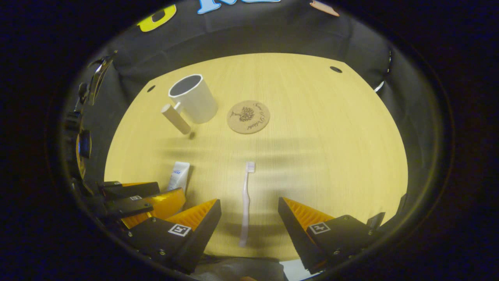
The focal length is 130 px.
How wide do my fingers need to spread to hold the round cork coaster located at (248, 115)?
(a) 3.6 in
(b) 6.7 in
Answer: a
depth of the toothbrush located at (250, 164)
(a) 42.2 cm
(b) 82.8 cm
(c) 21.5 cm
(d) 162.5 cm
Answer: c
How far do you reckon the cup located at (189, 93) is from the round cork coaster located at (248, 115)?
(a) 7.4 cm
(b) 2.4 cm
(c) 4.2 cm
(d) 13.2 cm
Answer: d
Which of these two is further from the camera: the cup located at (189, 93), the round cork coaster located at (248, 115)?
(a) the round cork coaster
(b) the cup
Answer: a
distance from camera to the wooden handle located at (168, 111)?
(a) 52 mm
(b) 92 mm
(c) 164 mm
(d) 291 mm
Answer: c
